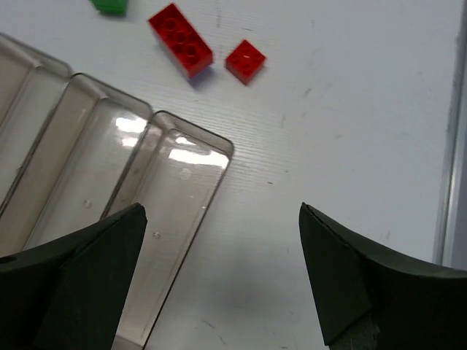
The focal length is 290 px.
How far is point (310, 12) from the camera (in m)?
0.321
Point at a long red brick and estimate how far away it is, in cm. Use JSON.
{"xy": [181, 40], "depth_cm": 27.9}
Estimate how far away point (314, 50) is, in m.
0.318
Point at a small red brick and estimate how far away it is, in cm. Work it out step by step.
Pixel: (246, 60)
Endpoints: (233, 75), (256, 49)
Apparent span = sqrt((256 - 233)^2 + (75 - 49)^2) = 35 px
Physical span ≈ 3.5 cm
Distance = focal length * physical span / apparent span = 290 * 3.5 / 35 = 29.0 cm
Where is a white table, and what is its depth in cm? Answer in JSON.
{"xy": [328, 131], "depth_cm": 31.4}
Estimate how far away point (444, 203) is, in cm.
31.8
